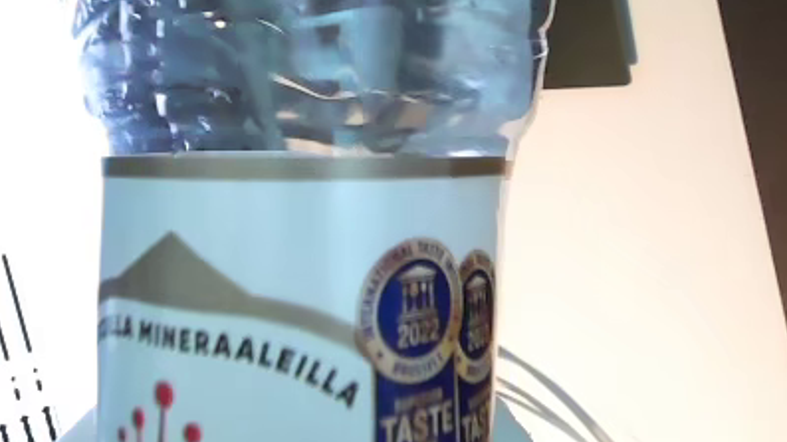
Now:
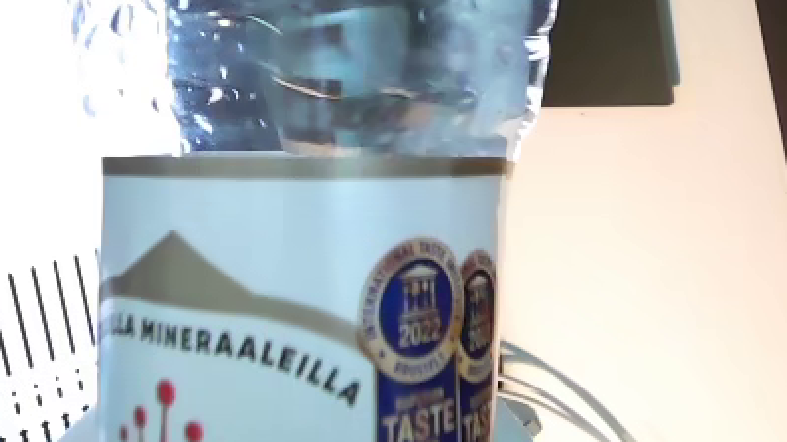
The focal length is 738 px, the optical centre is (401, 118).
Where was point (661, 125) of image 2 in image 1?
[619, 106]
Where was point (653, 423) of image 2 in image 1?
[621, 416]
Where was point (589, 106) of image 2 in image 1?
[548, 88]
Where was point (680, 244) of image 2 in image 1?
[643, 231]
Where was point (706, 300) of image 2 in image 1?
[671, 288]
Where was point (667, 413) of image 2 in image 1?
[635, 406]
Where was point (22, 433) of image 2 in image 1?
out of view
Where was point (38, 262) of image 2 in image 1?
out of view
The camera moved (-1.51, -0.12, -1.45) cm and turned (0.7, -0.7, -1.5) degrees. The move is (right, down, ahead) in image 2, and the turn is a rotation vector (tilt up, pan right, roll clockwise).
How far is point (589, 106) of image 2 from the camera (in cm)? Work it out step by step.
Match in image 1: (548, 88)
Lens distortion: small
With the camera's turn undone = (548, 88) rotated by (-0.7, 0.7, 1.5) degrees = (558, 101)
Disparity in x = 558 - 589 = -31 px
Pixels from centre = 558 - 401 = 157 px
Depth = (focal length * move right - pixels from centre * move ahead) / disparity = (738 * (-1.51) - 157 * (-1.45)) / (-31) = (-1114.38 - (-227.65)) / (-31) = -886.73 / (-31) = 28.6 cm
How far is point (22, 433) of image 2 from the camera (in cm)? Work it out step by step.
Match in image 1: out of view, so can't triangulate
Depth by eye: about 20.5 cm
